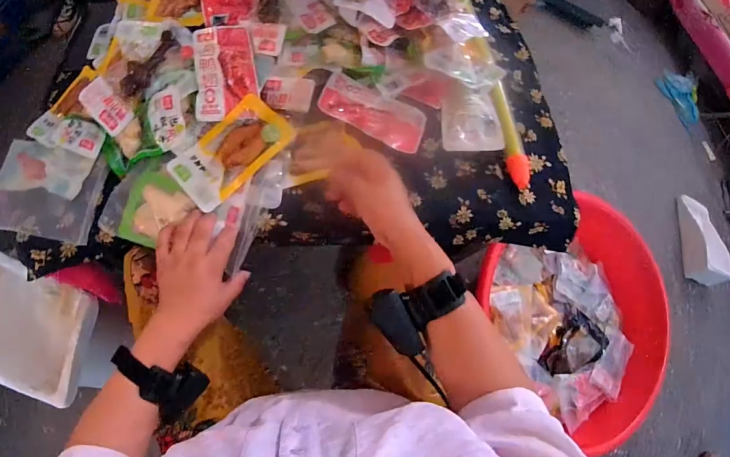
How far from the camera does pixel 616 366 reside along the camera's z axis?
0.884 m

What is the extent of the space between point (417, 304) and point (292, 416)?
164 millimetres

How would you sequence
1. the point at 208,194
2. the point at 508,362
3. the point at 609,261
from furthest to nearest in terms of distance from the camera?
the point at 609,261
the point at 208,194
the point at 508,362

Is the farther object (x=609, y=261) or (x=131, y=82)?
(x=609, y=261)

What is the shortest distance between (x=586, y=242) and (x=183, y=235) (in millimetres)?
1070

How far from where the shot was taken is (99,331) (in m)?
0.603

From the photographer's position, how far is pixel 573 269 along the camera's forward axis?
947 mm

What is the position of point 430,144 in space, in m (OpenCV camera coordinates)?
(0.087, -0.110, 0.511)

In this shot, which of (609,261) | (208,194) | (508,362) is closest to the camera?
(508,362)

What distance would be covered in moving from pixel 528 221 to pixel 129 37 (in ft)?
1.978

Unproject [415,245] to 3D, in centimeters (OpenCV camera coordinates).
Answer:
(4.8, 1.6, 37.7)

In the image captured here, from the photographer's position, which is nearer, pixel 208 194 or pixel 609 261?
pixel 208 194

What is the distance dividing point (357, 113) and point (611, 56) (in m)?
1.783

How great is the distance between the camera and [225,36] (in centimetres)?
45.1

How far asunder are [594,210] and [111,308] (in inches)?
48.54

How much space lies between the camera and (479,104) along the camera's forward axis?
522 millimetres

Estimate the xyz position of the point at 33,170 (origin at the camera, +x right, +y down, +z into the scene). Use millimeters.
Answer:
(-426, -83, 379)

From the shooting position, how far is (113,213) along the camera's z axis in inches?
15.99

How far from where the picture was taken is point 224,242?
40.9cm

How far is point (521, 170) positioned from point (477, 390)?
0.981ft

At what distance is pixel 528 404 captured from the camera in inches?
12.23

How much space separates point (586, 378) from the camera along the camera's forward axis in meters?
0.857
